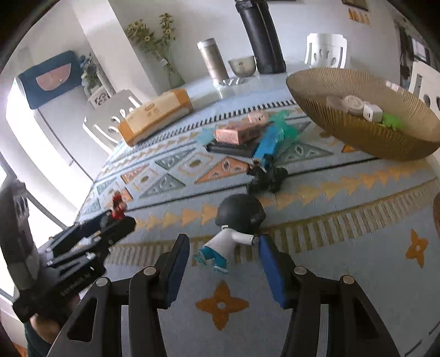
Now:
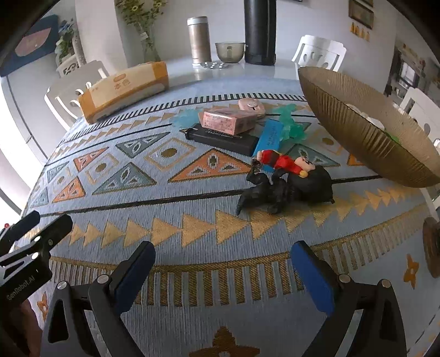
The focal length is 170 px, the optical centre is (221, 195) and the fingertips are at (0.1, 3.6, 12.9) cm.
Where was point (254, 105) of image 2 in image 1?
[260, 116]
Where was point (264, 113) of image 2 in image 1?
[267, 121]
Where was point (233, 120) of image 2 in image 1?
[235, 133]
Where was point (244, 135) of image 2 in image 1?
[248, 143]
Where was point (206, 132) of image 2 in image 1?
[221, 144]
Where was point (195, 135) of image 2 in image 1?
[213, 148]
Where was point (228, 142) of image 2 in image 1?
[237, 149]
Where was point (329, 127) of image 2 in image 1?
[320, 124]
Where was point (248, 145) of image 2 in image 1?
[250, 151]
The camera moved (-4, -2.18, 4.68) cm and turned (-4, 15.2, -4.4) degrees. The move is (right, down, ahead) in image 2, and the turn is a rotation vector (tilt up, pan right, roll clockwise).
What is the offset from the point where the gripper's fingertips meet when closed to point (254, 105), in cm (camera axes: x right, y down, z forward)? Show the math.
Match in image 1: (260, 116)
Lens distortion: significant, but it mostly cancels in the depth
Corrected for the turn = (260, 116) rotated by (4, -15.2, 4.4) degrees = (221, 105)
Parallax in x = 221 - 254 = -33 px
Pixels from centre = 221 - 221 = 0 px
Depth = (focal length · move right - pixels from centre · move ahead) / parallax = (170 · (-4) - 0 · 4.68) / (-33) = (-680 - 0) / (-33) = -680 / (-33) = 20.6 cm
Right of the camera ≈ 4.5 cm
Down from the camera ≈ -12.3 cm
Offset = (right, down, depth) - fingertips = (4.5, -12.3, 20.6) - (0.1, 3.6, 12.9) = (4.4, -15.9, 7.7) cm
Would closing now pinch that exact spot? no
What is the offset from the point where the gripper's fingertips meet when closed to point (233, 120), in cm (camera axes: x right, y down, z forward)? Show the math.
Match in image 1: (235, 133)
Lens distortion: small
Corrected for the turn = (235, 133) rotated by (4, -15.2, 4.4) degrees = (195, 118)
Parallax in x = 195 - 233 = -38 px
Pixels from centre = 195 - 221 = -26 px
Depth = (focal length · move right - pixels from centre · move ahead) / parallax = (170 · (-4) - (-26) · 4.68) / (-38) = (-680 - (-121.68)) / (-38) = -558.32 / (-38) = 14.7 cm
Right of the camera ≈ 1.0 cm
Down from the camera ≈ -6.9 cm
Offset = (right, down, depth) - fingertips = (1.0, -6.9, 14.7) - (0.1, 3.6, 12.9) = (0.9, -10.5, 1.8) cm
Would closing now pinch that exact spot? no
